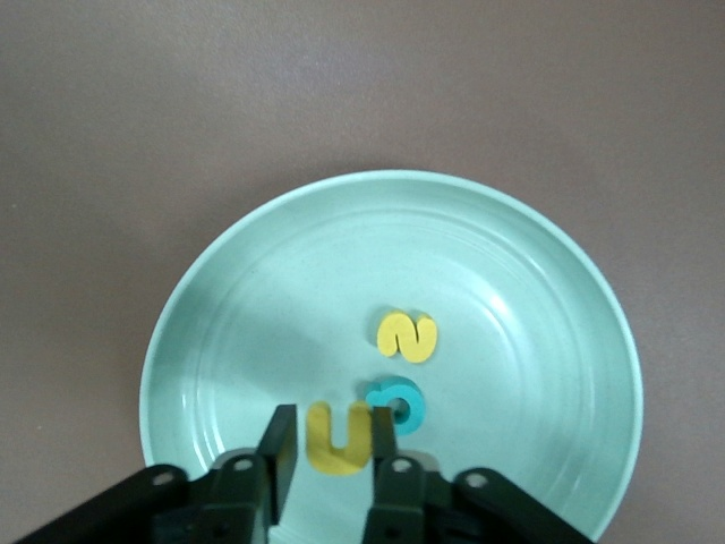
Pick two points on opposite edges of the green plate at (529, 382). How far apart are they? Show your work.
Real size ≈ 18.8 cm
Edges: (146, 361), (635, 352)
Apparent size = √((635 − 146)² + (361 − 352)²) = 489 px
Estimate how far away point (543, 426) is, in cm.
19.4
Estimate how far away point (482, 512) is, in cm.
10.0
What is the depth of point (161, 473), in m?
0.112
